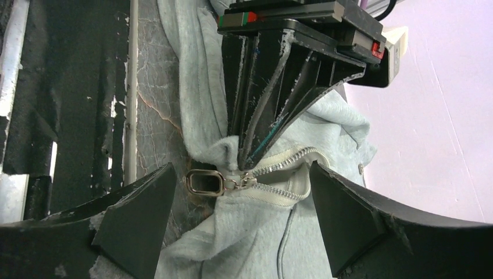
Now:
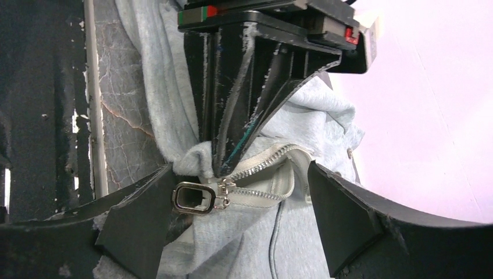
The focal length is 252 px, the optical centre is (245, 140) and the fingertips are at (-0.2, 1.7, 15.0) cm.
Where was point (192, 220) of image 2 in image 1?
[212, 211]
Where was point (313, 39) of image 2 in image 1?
[342, 50]
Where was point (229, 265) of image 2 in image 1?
[243, 259]
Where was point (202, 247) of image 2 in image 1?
[222, 235]
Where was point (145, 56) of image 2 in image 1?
[182, 54]
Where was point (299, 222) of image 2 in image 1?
[308, 230]
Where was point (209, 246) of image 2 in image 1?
[228, 235]
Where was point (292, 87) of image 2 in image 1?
[317, 93]
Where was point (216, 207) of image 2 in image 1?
[236, 198]
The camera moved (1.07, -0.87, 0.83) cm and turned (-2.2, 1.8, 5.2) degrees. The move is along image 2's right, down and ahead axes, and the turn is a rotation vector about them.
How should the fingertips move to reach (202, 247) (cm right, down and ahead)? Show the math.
Match in image 1: (222, 235)
Lens distortion: small
Without the rotation = (222, 235) rotated by (2.2, -1.8, -5.2) degrees = (223, 226)
Shift in x = 223 - 202 = 21 px
Pixels from centre = 223 - 245 = -22 px
Depth = (focal length · move right - pixels from centre · move ahead) / shift = (252 · 1.07 - (-22) · 0.83) / 21 = (269.64 - (-18.26)) / 21 = 287.9 / 21 = 13.7 cm
Right of the camera = (x - centre x) · depth / focal length = (202 - 245) · 13.7 / 252 = -2.3 cm
Down from the camera = (y - centre y) · depth / focal length = (247 - 140) · 13.7 / 252 = 5.8 cm
Offset = (right, down, depth) - fingertips = (-2.3, 5.8, 13.7) - (-0.2, 1.7, 15.0) = (-2.1, 4.1, -1.3) cm
Is that point where the fingertips would close? maybe
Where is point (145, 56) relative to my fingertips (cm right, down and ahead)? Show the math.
Match in image 1: (182, 54)
Lens distortion: small
Without the rotation = (182, 54) rotated by (2.2, -1.8, -5.2) degrees = (164, 49)
Shift in x = 164 - 145 = 19 px
Pixels from centre = 164 - 245 = -81 px
Depth = (focal length · move right - pixels from centre · move ahead) / shift = (252 · 1.07 - (-81) · 0.83) / 19 = (269.64 - (-67.23)) / 19 = 336.87 / 19 = 17.7 cm
Right of the camera = (x - centre x) · depth / focal length = (145 - 245) · 17.7 / 252 = -7.0 cm
Down from the camera = (y - centre y) · depth / focal length = (56 - 140) · 17.7 / 252 = -5.9 cm
Offset = (right, down, depth) - fingertips = (-7.0, -5.9, 17.7) - (-0.2, 1.7, 15.0) = (-6.8, -7.6, 2.7) cm
Is that point where the fingertips would close? no
